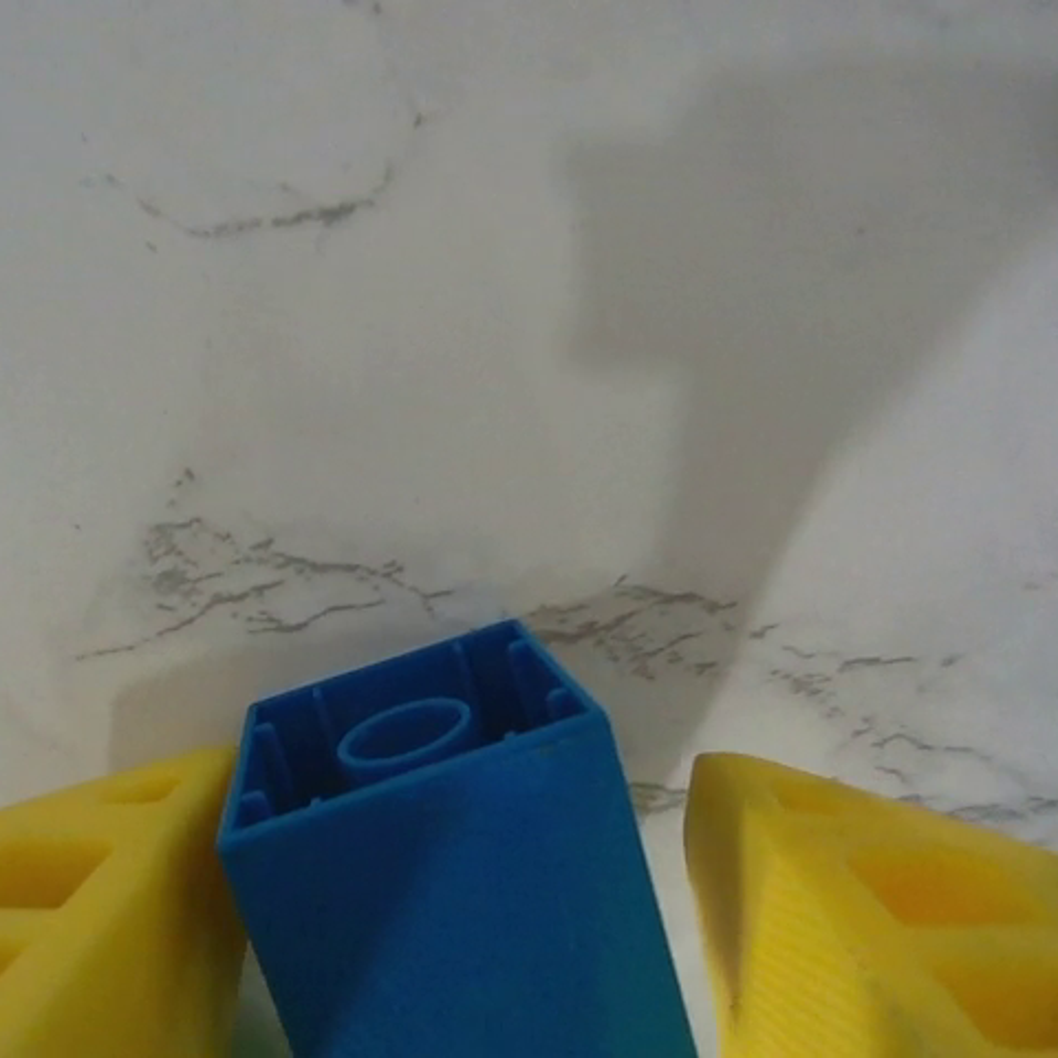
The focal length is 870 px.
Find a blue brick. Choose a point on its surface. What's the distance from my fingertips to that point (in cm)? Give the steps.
Where the fingertips would meet: at (475, 794), depth ~ 9.5 cm
Blue brick: at (450, 884), depth ~ 7.2 cm
Ahead = object depth - fingertip depth = 7.2 - 9.5 = -2.3 cm
Right of the fingertips ~ -0.2 cm
Down from the fingertips ~ 0.0 cm
Total distance = sqrt(ahead**2 + right**2 + down**2) = sqrt((-2.3)**2 + (-0.2)**2 + 0.0**2) = 2.3 cm
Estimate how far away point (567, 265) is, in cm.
9.4
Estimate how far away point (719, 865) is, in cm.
8.4
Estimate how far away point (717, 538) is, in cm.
10.1
